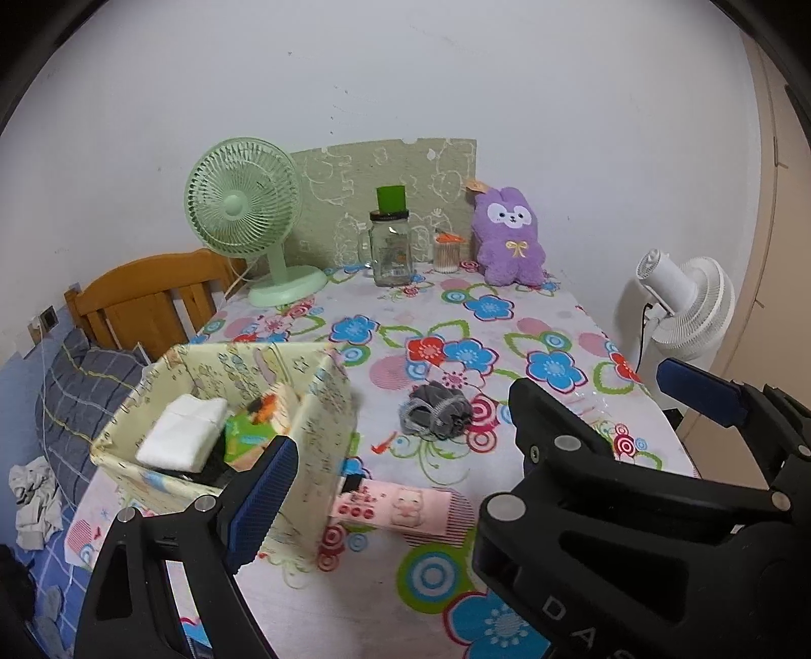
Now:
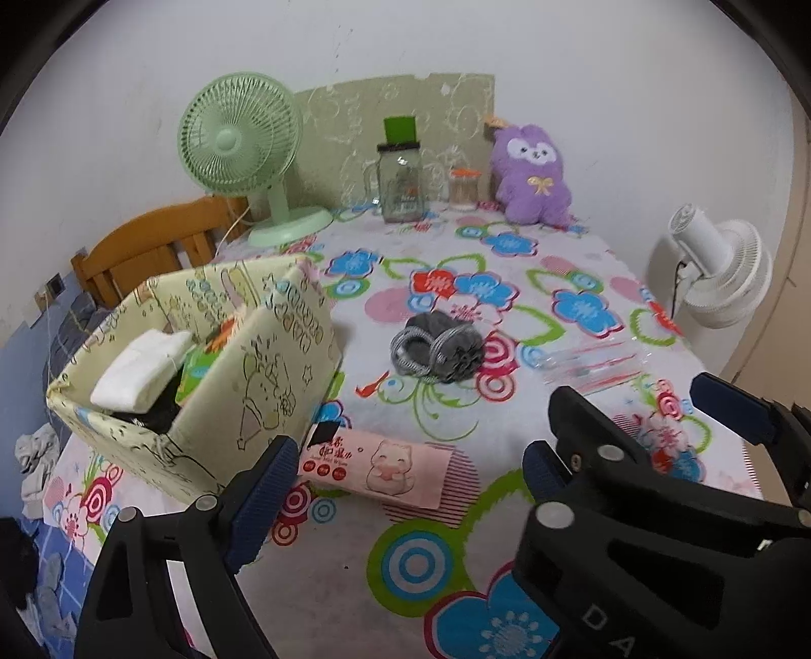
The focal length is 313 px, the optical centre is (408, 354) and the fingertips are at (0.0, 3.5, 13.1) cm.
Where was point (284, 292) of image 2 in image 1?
[322, 379]
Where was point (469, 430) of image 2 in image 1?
[463, 476]
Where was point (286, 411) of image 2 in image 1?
[327, 470]
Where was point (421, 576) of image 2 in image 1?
[437, 584]
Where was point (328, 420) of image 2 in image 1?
[353, 474]
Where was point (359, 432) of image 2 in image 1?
[379, 482]
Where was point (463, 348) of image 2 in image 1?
[456, 414]
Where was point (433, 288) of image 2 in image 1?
[426, 356]
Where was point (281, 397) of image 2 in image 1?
[324, 460]
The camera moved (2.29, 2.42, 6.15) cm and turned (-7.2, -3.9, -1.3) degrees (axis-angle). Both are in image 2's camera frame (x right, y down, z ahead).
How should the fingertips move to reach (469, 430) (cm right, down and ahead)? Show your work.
In image 1: (463, 476)
Lens distortion: too large to triangulate
Estimated depth ≈ 19.9 cm
Right of the camera ≈ 4.0 cm
Down from the camera ≈ 5.1 cm
Offset = (right, down, depth) - fingertips = (4.0, 5.1, 19.9) - (0.0, 3.5, 13.1) = (4.0, 1.6, 6.8) cm
Between the fingers? no
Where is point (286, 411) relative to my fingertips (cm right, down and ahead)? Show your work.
In image 1: (327, 470)
Lens distortion: small
Without the rotation = (327, 470) rotated by (7.2, 3.9, 1.3) degrees = (350, 424)
Disparity in x = 350 - 286 = 64 px
Pixels from centre = 350 - 408 = -58 px
Depth = (focal length * move right - pixels from centre * move ahead) / disparity = (313 * 2.29 - (-58) * 6.15) / 64 = (716.77 - (-356.7)) / 64 = 1073.47 / 64 = 16.8 cm
Right of the camera ≈ -7.0 cm
Down from the camera ≈ 3.3 cm
Offset = (right, down, depth) - fingertips = (-7.0, 3.3, 16.8) - (0.0, 3.5, 13.1) = (-7.0, -0.2, 3.7) cm
Between the fingers? no
